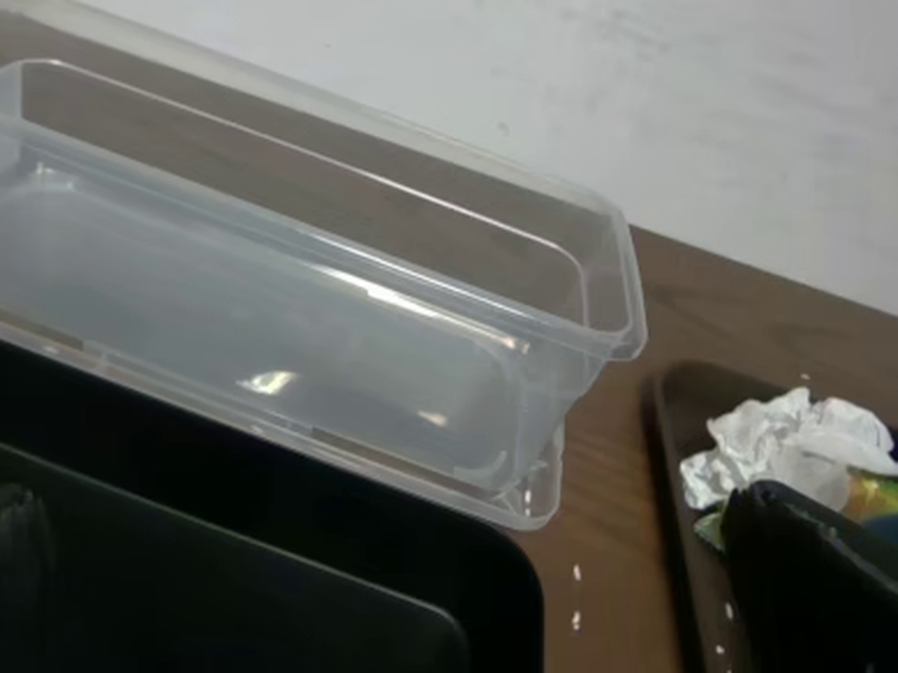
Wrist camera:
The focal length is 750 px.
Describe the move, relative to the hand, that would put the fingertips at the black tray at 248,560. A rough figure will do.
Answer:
5 centimeters left / 14 centimeters down / 12 centimeters forward
